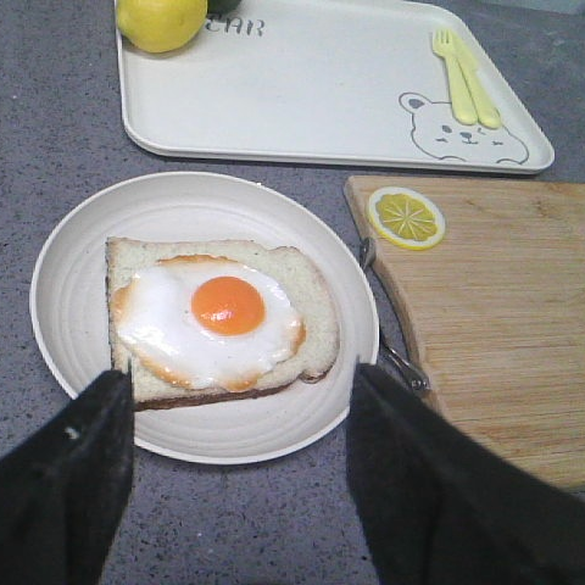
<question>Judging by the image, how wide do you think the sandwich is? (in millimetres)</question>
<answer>134</answer>
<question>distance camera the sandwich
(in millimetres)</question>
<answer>330</answer>
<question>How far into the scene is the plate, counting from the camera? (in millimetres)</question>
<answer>343</answer>
